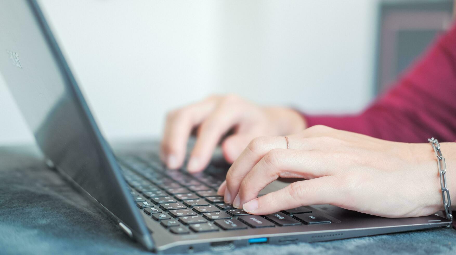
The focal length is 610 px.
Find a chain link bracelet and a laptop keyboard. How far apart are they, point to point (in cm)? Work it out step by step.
Chain link bracelet: pixel (442, 177), depth: about 45.9 cm
Laptop keyboard: pixel (195, 201), depth: about 47.4 cm
Gap across the image: about 18.7 cm
Depth gap = 47.4 - 45.9 = 1.5 cm
Straight-line distance = sqrt(gap across the image^2 + depth gap^2) = sqrt(18.7^2 + 1.5^2) = 18.8 cm
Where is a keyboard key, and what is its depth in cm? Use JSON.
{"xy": [282, 219], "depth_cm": 42.9}
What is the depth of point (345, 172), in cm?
44.7
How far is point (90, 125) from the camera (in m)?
0.372
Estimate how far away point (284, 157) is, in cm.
44.6
